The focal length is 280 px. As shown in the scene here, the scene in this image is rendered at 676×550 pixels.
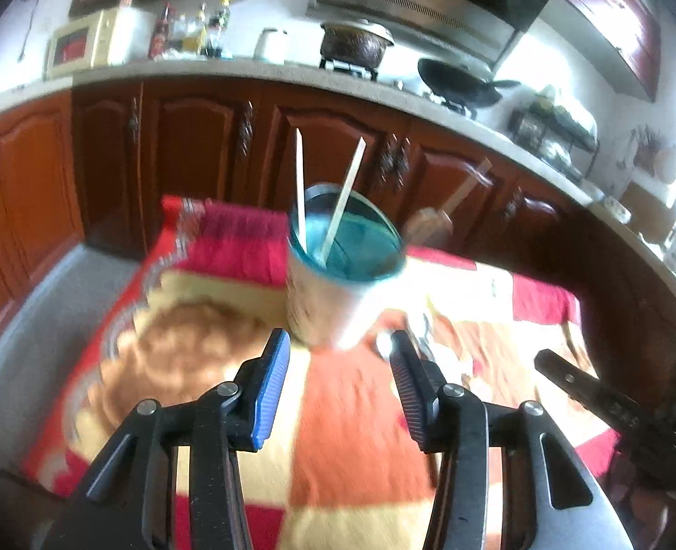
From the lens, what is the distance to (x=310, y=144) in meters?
0.70

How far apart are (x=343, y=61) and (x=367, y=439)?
0.98 metres

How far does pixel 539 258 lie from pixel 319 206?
39.96 inches

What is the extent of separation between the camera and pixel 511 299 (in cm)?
44.2

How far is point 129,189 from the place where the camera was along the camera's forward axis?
0.75 m

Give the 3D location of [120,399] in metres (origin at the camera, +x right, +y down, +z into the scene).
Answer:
(-0.207, 0.120, 0.187)

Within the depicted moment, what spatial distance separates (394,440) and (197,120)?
856 mm

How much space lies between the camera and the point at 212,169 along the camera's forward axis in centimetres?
73.6

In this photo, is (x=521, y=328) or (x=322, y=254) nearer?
(x=322, y=254)

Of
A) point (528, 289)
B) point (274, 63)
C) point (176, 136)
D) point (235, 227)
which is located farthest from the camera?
point (176, 136)

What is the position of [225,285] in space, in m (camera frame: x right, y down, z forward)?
(-0.147, 0.014, 0.345)

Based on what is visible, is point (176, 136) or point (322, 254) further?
point (176, 136)

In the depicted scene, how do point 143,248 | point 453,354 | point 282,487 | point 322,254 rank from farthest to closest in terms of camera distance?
point 143,248 > point 453,354 > point 322,254 > point 282,487

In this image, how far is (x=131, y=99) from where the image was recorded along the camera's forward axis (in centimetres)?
55.7

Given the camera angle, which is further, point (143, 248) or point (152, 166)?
point (143, 248)

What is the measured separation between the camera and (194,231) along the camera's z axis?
15.28 inches

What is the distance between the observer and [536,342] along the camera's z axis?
408 mm

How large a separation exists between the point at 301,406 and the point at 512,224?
2.959ft

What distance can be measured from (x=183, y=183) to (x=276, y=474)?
855 mm

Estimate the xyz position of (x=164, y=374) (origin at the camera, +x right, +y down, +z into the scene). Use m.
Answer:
(-0.172, 0.099, 0.226)

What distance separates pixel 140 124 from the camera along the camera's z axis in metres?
0.62

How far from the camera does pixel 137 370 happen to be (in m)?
0.22

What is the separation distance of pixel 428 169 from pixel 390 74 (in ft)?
2.11
